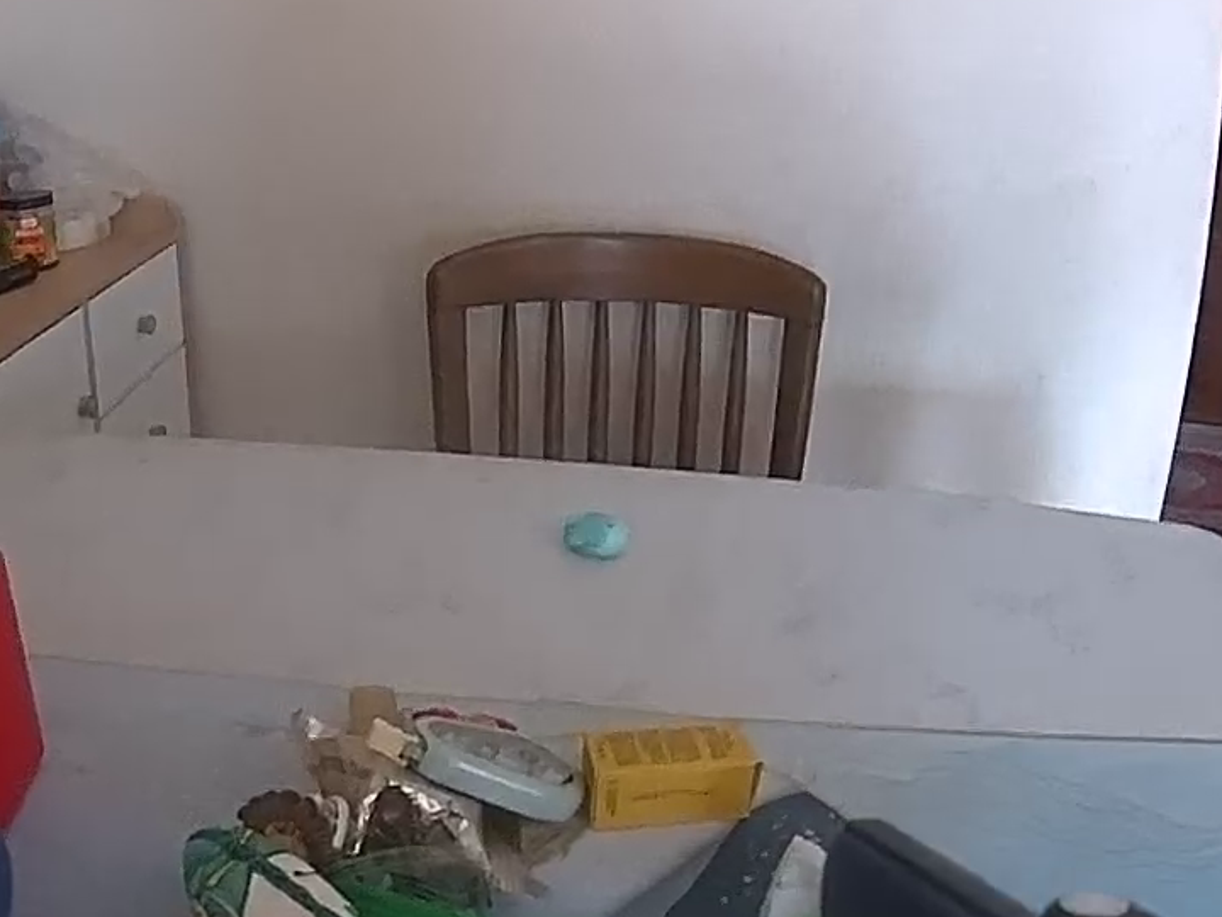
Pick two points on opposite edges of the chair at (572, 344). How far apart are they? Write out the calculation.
Physical span ~ 43.8 cm
Edge pixels: (427, 333), (816, 364)
Span in pixels = sqrt((816 - 427)**2 + (364 - 333)**2) = 390 px
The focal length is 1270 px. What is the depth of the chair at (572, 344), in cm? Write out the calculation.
Depth = focal length * physical span / span in pixels = 1270 * 43.8 / 390 = 142.6 cm
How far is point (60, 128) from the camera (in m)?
1.477
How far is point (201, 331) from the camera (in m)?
1.568
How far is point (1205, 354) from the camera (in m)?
2.842
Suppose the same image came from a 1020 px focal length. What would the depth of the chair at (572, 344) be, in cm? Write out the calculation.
Depth = focal length * physical span / span in pixels = 1020 * 43.8 / 390 = 114.6 cm
